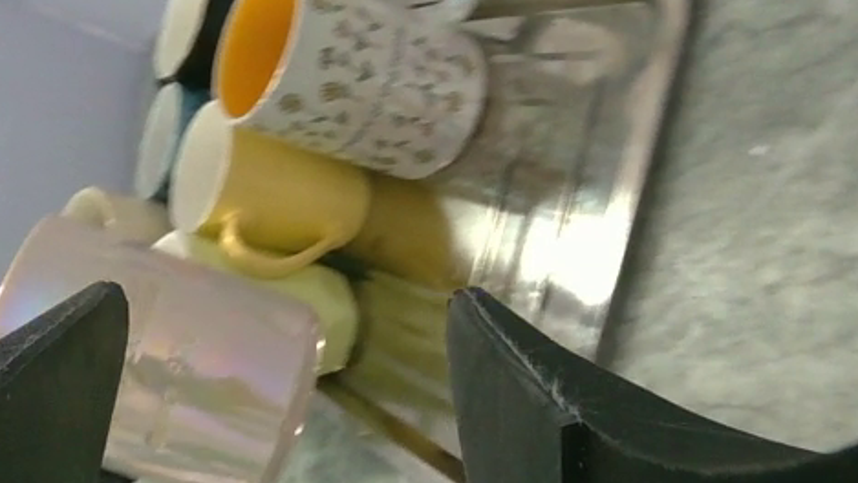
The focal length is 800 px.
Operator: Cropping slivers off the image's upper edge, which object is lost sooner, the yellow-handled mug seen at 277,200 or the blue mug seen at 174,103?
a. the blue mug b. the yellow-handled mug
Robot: a
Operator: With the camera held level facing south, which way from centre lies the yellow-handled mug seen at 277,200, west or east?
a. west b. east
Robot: b
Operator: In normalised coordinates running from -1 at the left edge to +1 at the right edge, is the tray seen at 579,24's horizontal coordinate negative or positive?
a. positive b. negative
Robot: a
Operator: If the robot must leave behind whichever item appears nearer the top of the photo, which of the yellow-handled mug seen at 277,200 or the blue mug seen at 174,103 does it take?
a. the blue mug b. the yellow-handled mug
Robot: b
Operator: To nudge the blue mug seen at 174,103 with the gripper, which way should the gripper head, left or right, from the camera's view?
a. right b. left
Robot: b
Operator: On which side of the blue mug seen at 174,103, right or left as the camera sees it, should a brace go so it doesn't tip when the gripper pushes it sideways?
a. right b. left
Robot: b
